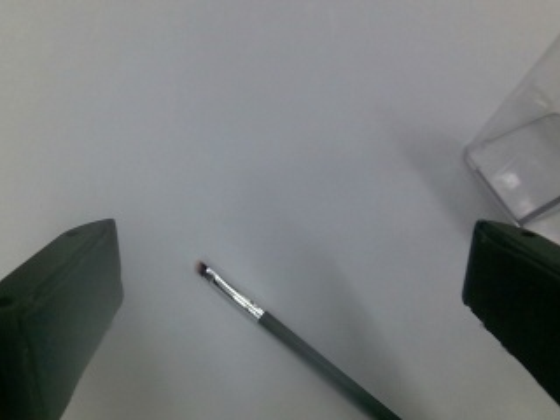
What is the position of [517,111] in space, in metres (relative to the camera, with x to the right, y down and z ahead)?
(0.113, -0.047, 0.187)

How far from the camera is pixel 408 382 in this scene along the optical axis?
14.6cm

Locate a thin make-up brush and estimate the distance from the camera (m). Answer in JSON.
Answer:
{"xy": [265, 315], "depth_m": 0.154}

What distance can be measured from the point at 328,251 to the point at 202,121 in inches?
3.60

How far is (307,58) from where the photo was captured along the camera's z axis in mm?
209

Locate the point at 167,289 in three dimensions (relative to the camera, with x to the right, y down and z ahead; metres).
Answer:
(-0.048, 0.034, 0.159)

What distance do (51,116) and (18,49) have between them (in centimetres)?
5.8

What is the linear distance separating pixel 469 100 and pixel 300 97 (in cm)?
8.6

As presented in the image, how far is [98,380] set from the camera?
0.144 meters

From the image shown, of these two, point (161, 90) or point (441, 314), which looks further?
point (161, 90)

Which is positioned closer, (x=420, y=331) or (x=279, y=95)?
(x=420, y=331)

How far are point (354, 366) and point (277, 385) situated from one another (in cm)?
3.1

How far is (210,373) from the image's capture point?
0.481ft

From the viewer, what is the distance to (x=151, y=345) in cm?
15.0

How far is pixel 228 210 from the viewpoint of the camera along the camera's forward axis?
173mm

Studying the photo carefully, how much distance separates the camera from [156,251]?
0.165 m

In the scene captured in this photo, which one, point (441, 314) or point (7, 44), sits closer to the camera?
point (441, 314)

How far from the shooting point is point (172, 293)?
0.158m
